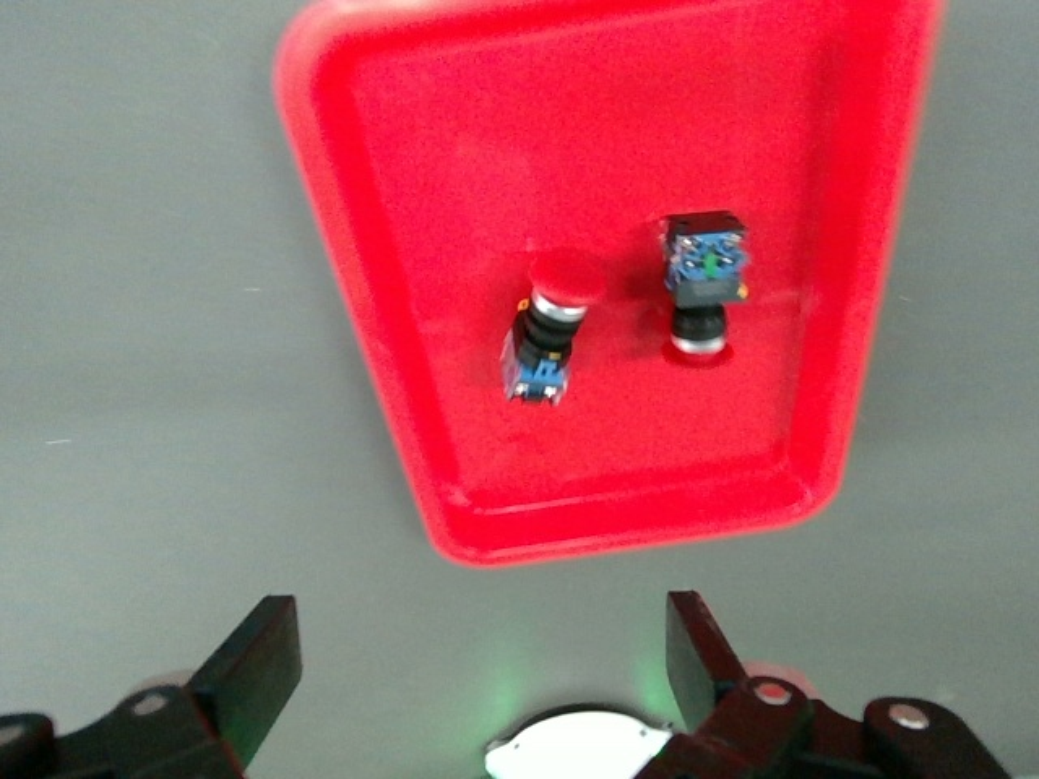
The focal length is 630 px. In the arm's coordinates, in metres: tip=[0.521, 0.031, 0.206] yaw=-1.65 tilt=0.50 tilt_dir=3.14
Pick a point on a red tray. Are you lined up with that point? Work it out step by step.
Red tray: pixel (471, 137)
Going straight down, the gripper lands at: (487, 296)
Offset right in the picture ≈ -0.003 m
Offset up in the picture ≈ 0.082 m
Picture right, in the arm's axes = (cos(yaw), sin(yaw)) = (cos(-1.65), sin(-1.65)) = (-0.079, -0.997)
Picture up, in the arm's axes = (-sin(yaw), cos(yaw)) = (0.997, -0.079)
Move = offset right × picture right + offset up × picture up = -0.003 × (-0.079, -0.997) + 0.082 × (0.997, -0.079) = (0.082, -0.003) m
Goal = tip + move = (0.521, 0.031) + (0.082, -0.003) = (0.603, 0.028) m
Distance to move = √(0.082² + (-0.003)²) = 0.082 m
Lined up (within 0.02 m)? 0.082 ≥ 0.02, so no
